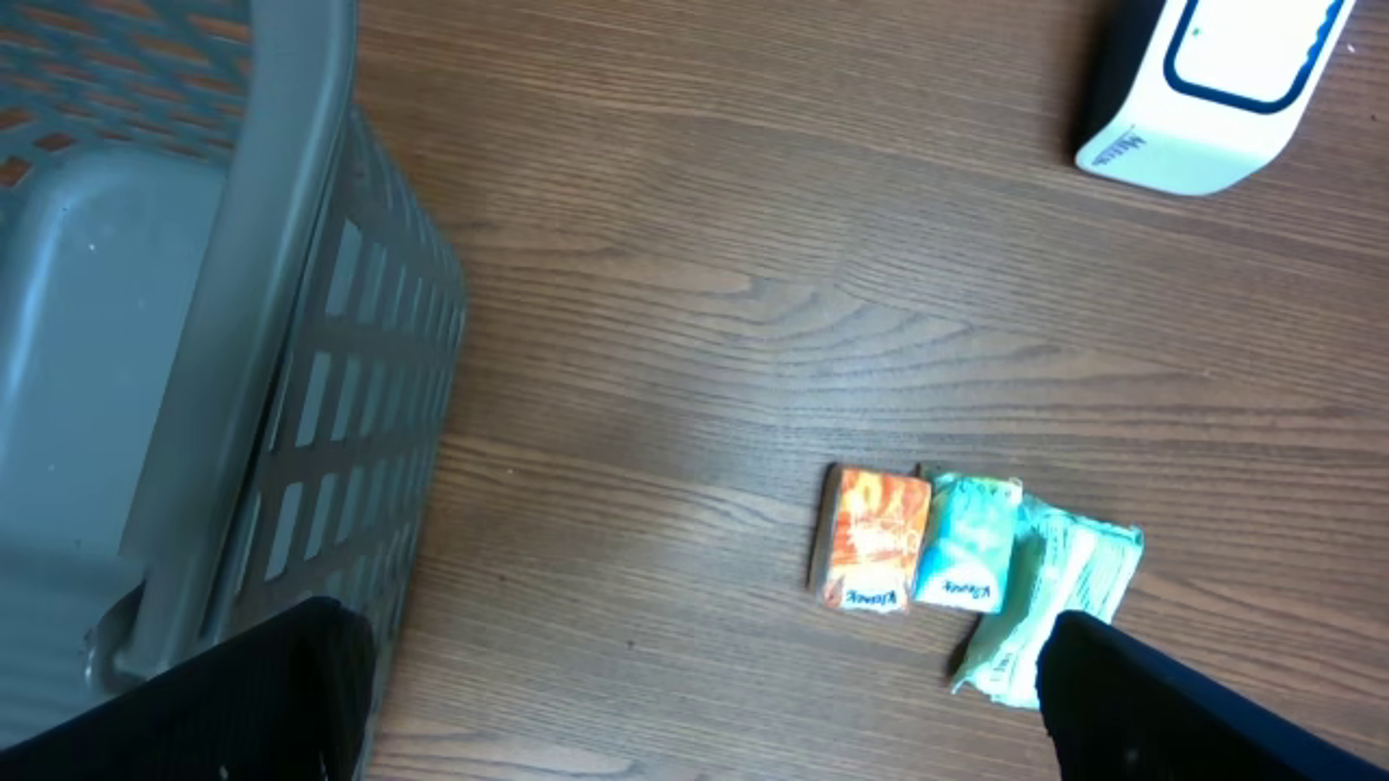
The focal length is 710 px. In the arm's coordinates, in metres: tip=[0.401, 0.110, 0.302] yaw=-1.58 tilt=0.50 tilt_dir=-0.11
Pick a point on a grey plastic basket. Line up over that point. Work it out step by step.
Grey plastic basket: at (233, 280)
Where the gripper would land: (662, 474)
Gap right in the image ≈ -0.075 m
Gap up in the image ≈ 0.052 m
Image right, in the arm's axes = (cos(yaw), sin(yaw)) = (cos(-1.58), sin(-1.58)) = (-0.009, -1.000)
Image up, in the arm's axes = (-sin(yaw), cos(yaw)) = (1.000, -0.009)
Move = gap right · image right + gap up · image up = -0.075 · (-0.009, -1.000) + 0.052 · (1.000, -0.009) = (0.053, 0.075) m
Goal = tip + move = (0.401, 0.110) + (0.053, 0.075) = (0.454, 0.185) m
Length of the move = √(0.053² + 0.075²) = 0.092 m
Lined up before moving (within 0.02 m)? 0.092 ≥ 0.02, so no
